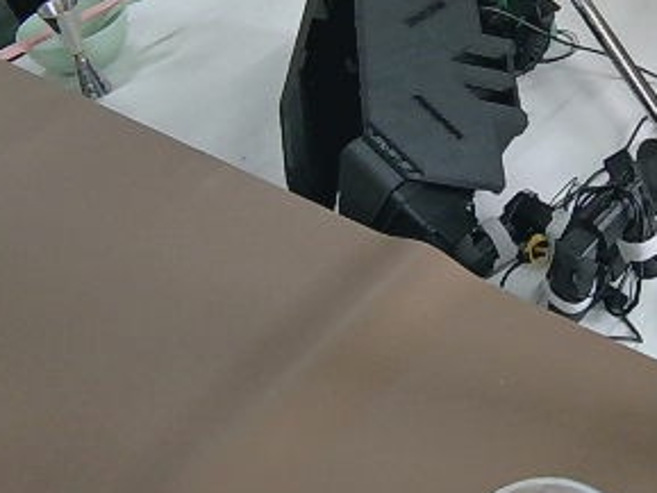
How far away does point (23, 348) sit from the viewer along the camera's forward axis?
81.4 cm

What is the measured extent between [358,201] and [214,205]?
12.2cm

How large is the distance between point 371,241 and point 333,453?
19.6 cm

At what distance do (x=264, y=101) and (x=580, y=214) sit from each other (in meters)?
0.537

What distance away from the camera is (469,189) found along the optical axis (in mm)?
850

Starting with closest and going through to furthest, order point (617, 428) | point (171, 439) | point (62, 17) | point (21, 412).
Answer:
point (617, 428) < point (171, 439) < point (21, 412) < point (62, 17)

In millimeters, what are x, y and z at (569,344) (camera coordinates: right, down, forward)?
(156, 64, 674)

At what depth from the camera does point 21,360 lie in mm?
803

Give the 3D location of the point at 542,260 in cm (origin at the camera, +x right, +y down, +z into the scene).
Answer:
(18.2, 1.2, 88.4)

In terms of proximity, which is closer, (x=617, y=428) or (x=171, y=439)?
(x=617, y=428)

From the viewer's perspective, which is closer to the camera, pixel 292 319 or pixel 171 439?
pixel 171 439

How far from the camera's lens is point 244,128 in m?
1.164

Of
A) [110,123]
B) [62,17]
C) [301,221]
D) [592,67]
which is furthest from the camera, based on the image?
[62,17]

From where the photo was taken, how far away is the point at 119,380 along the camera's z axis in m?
0.760

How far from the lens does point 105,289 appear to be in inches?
33.12

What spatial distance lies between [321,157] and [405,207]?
11.6 cm

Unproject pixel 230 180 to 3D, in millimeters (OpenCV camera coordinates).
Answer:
(-82, -56, 913)

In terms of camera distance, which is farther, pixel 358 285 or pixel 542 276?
pixel 542 276

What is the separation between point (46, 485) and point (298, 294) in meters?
0.208

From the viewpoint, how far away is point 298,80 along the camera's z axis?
3.037 feet

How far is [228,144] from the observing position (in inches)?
45.21

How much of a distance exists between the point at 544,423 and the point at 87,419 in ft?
1.014

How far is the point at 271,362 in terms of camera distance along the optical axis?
2.408 feet
